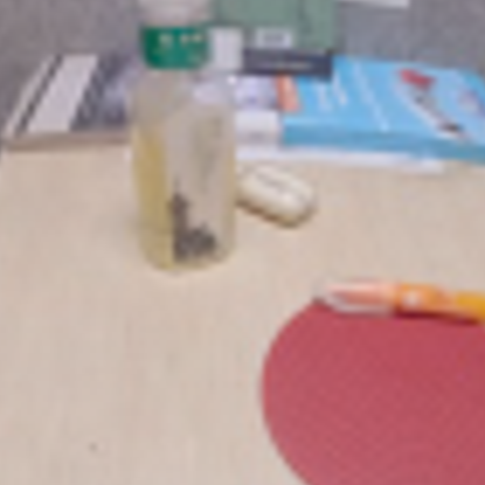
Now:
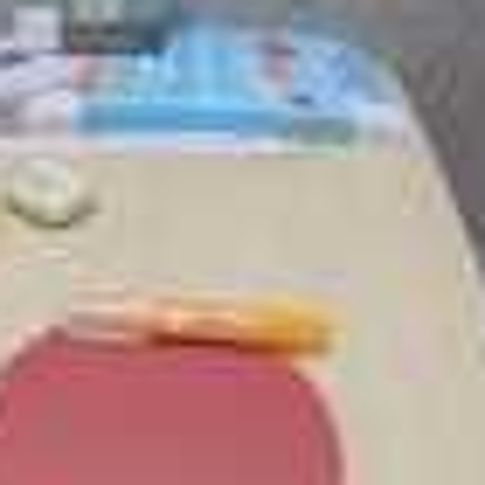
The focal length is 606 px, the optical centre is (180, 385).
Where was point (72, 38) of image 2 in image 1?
[253, 61]
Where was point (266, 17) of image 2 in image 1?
[406, 50]
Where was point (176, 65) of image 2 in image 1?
[345, 91]
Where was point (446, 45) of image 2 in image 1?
out of view
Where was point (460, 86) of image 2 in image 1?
out of view
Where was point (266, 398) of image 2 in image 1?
[479, 357]
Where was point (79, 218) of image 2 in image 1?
[306, 217]
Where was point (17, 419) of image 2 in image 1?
[303, 369]
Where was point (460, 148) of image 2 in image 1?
out of view
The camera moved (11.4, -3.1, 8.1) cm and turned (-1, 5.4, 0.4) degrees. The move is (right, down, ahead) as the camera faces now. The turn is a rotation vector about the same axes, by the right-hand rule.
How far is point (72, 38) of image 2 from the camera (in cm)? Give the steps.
Match in image 1: (253, 61)
Lens distortion: too large to triangulate
Depth ≈ 46.8 cm
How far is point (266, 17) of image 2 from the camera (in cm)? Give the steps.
Match in image 1: (406, 50)
Lens distortion: too large to triangulate
Depth ≈ 50.9 cm
